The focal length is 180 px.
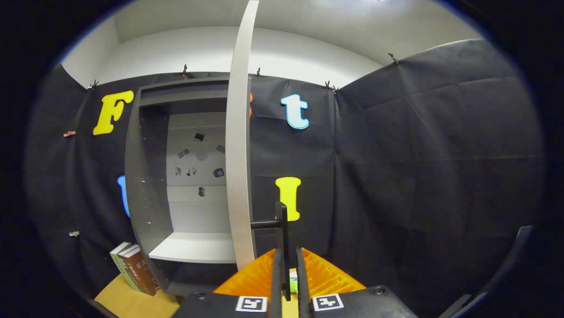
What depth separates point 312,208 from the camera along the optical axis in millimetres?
1173

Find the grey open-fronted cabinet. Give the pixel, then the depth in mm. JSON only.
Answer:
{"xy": [151, 177], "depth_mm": 548}

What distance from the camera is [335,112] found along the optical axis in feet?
4.364

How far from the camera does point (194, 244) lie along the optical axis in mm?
559

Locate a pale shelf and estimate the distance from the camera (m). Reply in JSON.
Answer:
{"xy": [194, 247], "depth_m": 0.538}

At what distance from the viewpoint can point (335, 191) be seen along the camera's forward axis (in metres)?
1.232

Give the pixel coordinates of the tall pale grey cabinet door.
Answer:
[240,133]

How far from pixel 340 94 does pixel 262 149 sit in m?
0.808

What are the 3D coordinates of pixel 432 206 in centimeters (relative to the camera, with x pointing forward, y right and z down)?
(54.2, 64.9, 21.7)

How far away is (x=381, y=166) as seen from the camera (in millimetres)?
882

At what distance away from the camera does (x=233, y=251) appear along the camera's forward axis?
0.536 meters

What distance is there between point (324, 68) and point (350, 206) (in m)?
1.327

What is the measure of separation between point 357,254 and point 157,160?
1277mm

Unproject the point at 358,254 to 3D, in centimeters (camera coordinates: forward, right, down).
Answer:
(93.1, 50.1, 70.5)

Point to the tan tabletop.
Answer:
(135, 308)

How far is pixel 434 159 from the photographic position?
564 millimetres

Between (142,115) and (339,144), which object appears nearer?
(142,115)

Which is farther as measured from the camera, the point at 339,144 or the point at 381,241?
the point at 339,144

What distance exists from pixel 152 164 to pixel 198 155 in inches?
8.84

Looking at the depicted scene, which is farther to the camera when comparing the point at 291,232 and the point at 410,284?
the point at 291,232

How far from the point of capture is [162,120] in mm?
645

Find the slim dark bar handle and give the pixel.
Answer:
[281, 221]
